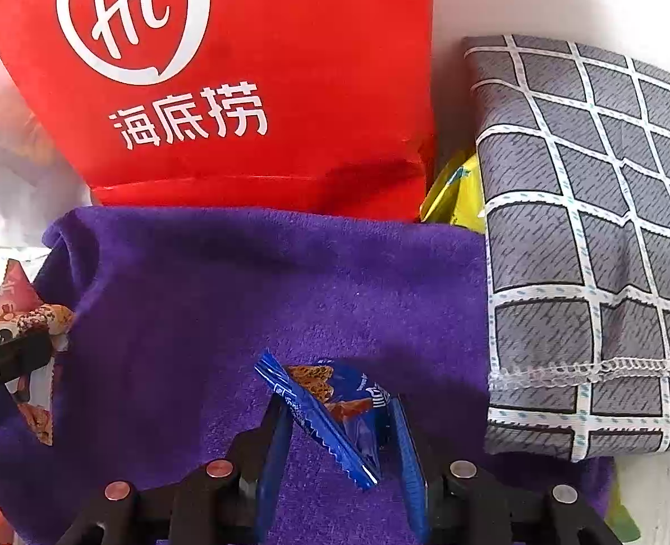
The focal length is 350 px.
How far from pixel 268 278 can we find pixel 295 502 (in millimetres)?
109

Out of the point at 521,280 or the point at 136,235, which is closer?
the point at 521,280

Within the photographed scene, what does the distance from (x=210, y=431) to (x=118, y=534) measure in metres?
0.100

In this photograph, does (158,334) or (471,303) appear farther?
(158,334)

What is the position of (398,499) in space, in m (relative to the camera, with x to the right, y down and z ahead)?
(0.025, 0.089, 0.114)

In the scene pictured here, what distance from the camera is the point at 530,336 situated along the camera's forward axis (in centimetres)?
9.9

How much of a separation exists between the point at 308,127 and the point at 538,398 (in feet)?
0.430

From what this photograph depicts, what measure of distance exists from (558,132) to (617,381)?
0.380 ft

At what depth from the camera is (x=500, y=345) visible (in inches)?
4.17

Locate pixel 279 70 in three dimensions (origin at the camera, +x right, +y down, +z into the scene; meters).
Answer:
(-0.021, -0.076, 0.113)

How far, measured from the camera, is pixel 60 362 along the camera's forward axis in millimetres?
172

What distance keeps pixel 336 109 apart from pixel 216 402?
0.137 metres

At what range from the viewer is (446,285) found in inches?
5.75

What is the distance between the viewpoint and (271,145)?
0.145 m

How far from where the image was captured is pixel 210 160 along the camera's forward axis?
16.0cm

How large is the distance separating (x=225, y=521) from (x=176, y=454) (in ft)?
0.326

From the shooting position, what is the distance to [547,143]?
0.128 meters

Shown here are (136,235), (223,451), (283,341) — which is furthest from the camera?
(136,235)

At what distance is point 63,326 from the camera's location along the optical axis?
137 millimetres

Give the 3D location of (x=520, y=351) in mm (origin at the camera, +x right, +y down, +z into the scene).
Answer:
(61, 24, 100)

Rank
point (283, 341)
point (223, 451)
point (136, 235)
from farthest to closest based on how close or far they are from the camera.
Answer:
point (136, 235), point (283, 341), point (223, 451)

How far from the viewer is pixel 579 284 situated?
9.8 centimetres

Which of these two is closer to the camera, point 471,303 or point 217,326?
point 471,303
